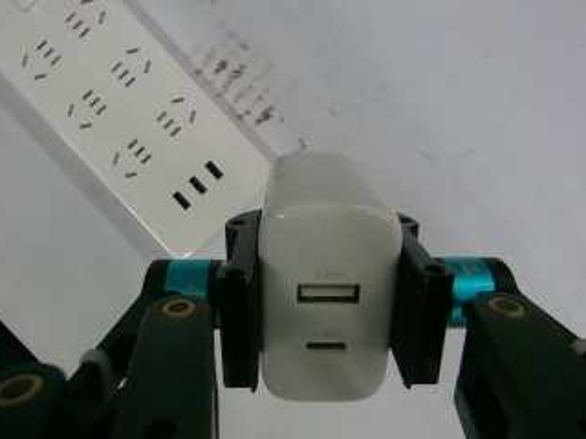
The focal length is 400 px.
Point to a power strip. (116, 117)
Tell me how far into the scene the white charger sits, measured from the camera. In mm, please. Approx. 90 millimeters.
